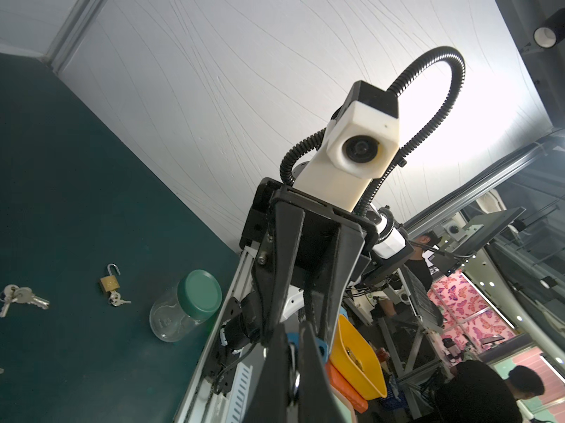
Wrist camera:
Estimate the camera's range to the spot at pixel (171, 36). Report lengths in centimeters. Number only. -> 62.0
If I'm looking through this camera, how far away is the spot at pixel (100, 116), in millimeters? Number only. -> 709
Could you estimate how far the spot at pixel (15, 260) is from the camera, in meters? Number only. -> 0.353
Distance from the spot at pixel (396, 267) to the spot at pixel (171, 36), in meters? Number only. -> 0.766
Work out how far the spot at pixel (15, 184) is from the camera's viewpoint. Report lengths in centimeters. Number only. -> 40.6
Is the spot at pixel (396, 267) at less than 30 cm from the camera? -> No.
